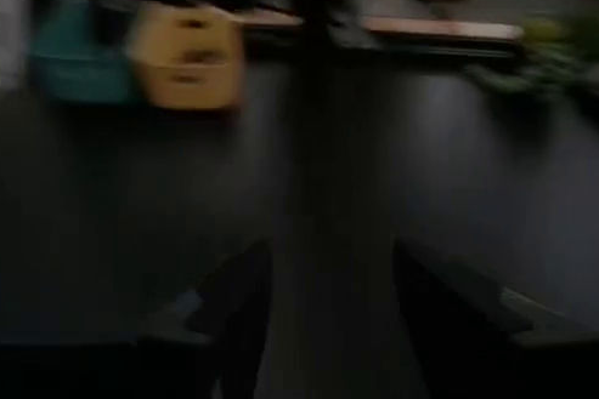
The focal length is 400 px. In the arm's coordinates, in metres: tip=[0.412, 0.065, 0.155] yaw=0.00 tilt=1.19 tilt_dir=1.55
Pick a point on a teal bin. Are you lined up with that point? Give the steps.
Teal bin: pixel (83, 73)
Going straight down, the gripper lands: below the image
Offset right in the image ≈ -0.221 m
Offset up in the image ≈ 0.295 m
Image right, in the arm's axes = (cos(yaw), sin(yaw)) = (cos(0.00), sin(0.00)) = (1.000, 0.000)
Image up, in the arm's axes = (-sin(yaw), cos(yaw)) = (0.000, 1.000)
Move = offset right × image right + offset up × image up = -0.221 × (1.000, 0.000) + 0.295 × (0.000, 1.000) = (-0.221, 0.295) m
New position = tip + move = (0.412, 0.065) + (-0.221, 0.295) = (0.191, 0.360) m
Length of the move = √((-0.221)² + 0.295²) = 0.369 m
Lined up (within 0.02 m)? 0.369 ≥ 0.02, so no
